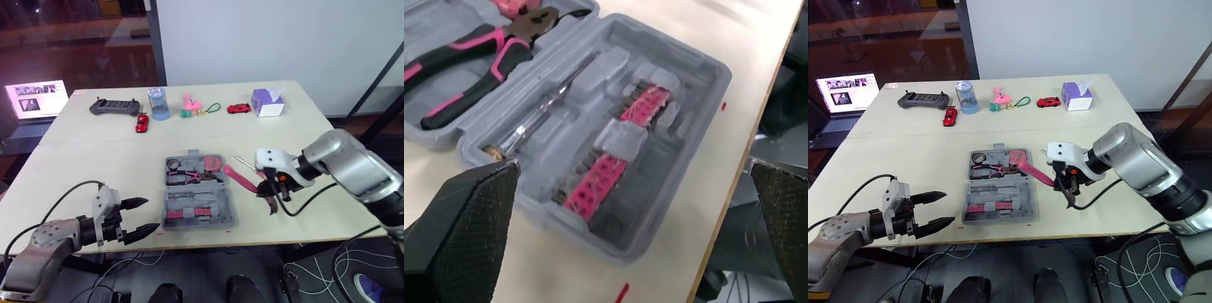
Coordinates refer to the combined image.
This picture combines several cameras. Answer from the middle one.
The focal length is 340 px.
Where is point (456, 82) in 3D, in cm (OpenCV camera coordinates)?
(-10.3, -4.8, 23.1)

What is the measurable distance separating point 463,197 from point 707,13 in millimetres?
382

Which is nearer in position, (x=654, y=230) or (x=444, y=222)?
(x=444, y=222)

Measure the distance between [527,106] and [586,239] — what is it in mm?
100

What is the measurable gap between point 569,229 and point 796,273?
0.114 meters

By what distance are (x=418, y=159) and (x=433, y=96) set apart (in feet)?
0.153

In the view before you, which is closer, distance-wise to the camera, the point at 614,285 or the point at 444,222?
the point at 444,222

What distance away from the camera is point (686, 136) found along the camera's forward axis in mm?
241

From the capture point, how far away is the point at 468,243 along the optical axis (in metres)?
0.067

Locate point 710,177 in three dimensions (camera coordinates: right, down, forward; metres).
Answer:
(0.076, 0.019, 0.246)

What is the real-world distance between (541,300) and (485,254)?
108 mm

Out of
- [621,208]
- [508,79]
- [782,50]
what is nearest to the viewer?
[621,208]

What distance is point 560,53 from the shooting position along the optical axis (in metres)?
0.259

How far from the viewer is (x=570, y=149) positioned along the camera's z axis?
8.59 inches

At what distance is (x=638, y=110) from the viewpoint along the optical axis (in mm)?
241

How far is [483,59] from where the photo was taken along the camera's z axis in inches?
9.86

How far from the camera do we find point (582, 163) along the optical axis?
0.210 meters

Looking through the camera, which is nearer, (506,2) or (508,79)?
(508,79)

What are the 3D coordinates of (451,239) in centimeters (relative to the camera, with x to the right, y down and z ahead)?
(-2.8, 1.6, 6.1)

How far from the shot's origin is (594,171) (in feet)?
0.667

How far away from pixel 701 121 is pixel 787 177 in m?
0.167

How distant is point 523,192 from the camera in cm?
19.0

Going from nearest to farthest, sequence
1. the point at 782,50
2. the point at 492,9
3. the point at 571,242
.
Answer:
1. the point at 571,242
2. the point at 492,9
3. the point at 782,50
